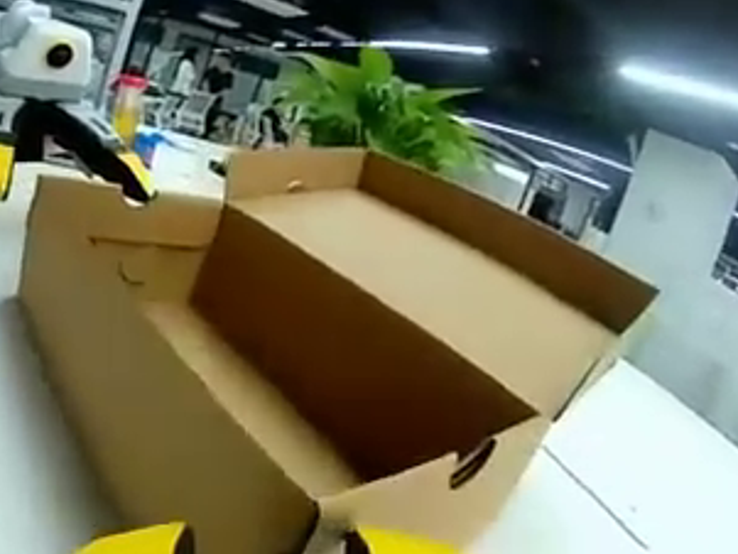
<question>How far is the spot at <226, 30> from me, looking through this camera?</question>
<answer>~4989 mm</answer>
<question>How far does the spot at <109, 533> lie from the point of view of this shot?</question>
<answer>~170 mm</answer>
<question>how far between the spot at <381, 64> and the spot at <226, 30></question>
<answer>~5022 mm</answer>
